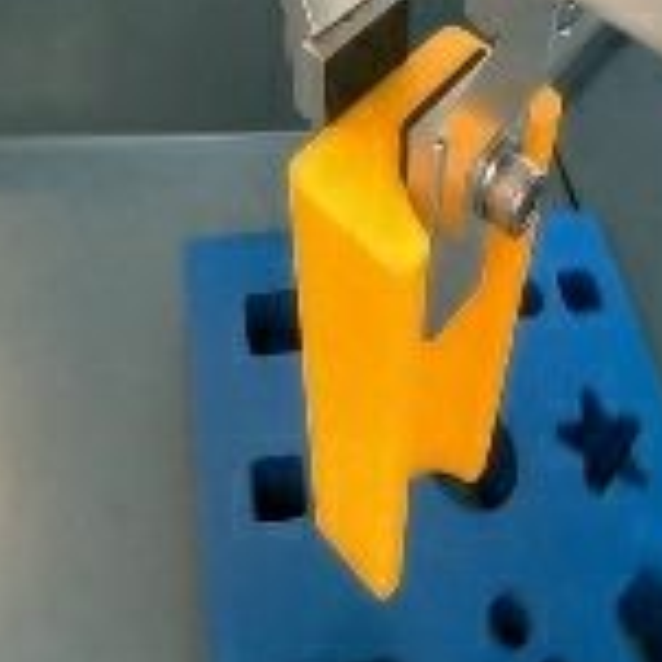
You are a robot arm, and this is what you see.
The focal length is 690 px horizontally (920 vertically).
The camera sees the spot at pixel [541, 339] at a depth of 34.0cm.
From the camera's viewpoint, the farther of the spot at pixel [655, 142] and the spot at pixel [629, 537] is the spot at pixel [655, 142].
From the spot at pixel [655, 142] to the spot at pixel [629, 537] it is 21.4cm.
